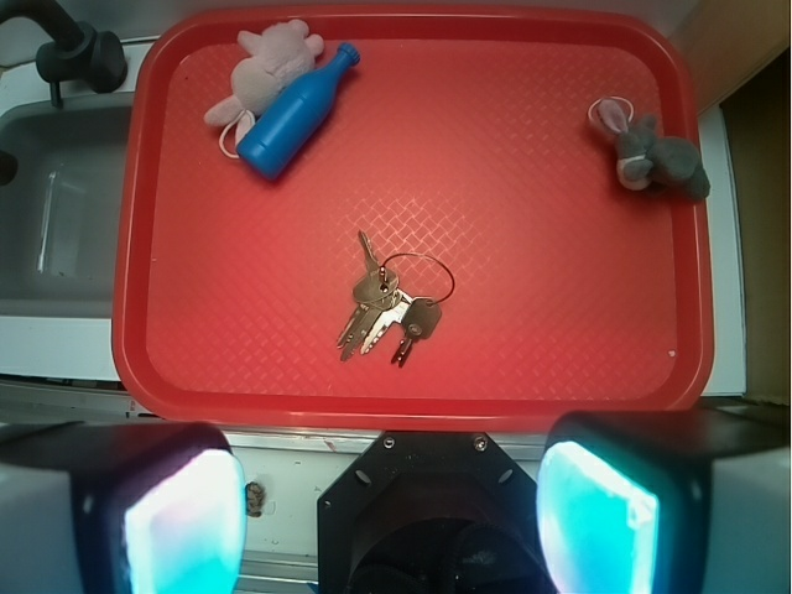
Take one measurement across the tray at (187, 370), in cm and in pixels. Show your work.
True span ~ 42.8 cm
Opposite edges: (121, 215), (704, 221)
Apparent span = sqrt((704 - 121)**2 + (221 - 215)**2) = 583 px
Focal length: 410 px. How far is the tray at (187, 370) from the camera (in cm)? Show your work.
Distance from the camera = focal length * true span / apparent span = 410 * 42.8 / 583 = 30.1 cm
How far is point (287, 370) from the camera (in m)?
0.292
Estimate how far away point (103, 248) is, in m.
0.335
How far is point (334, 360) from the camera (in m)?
0.291
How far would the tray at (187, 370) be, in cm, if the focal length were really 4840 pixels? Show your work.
Distance from the camera = focal length * true span / apparent span = 4840 * 42.8 / 583 = 355.3 cm
